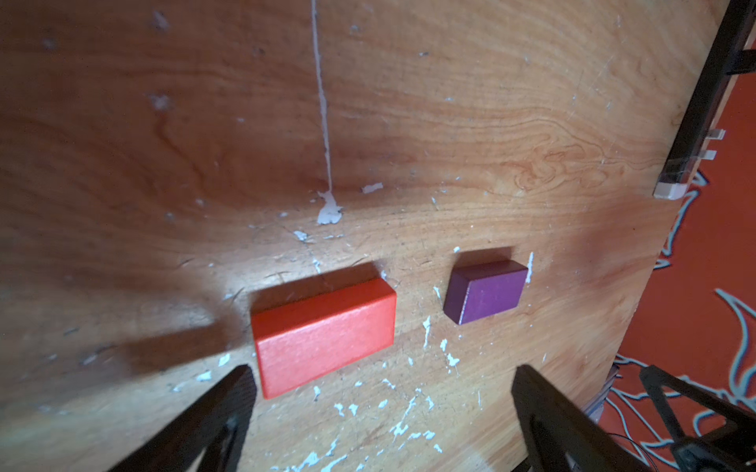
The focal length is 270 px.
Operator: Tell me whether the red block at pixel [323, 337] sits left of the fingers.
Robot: yes
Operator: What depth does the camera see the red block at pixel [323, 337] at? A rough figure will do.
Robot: around 11cm
